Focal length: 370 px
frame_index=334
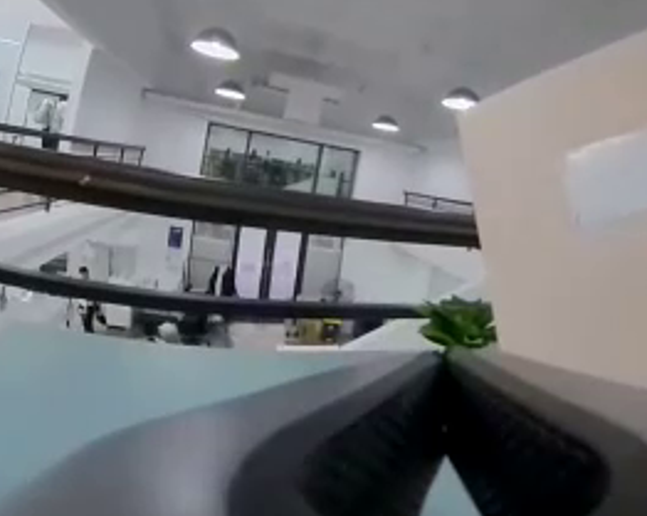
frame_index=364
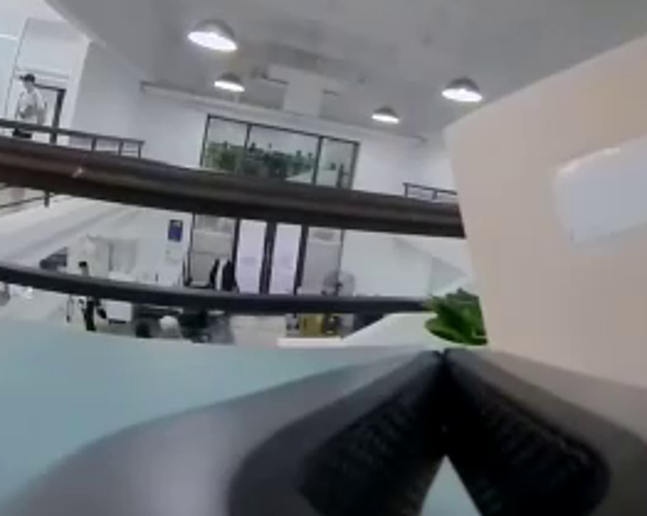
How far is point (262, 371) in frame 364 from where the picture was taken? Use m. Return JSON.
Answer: {"value_m": 0.55}
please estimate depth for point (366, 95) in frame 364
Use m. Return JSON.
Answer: {"value_m": 5.61}
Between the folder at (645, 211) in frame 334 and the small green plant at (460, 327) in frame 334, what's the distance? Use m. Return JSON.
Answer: {"value_m": 0.32}
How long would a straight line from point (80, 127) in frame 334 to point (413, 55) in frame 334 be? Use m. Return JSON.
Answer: {"value_m": 4.24}
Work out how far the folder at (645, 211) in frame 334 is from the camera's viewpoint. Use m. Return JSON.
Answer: {"value_m": 0.18}
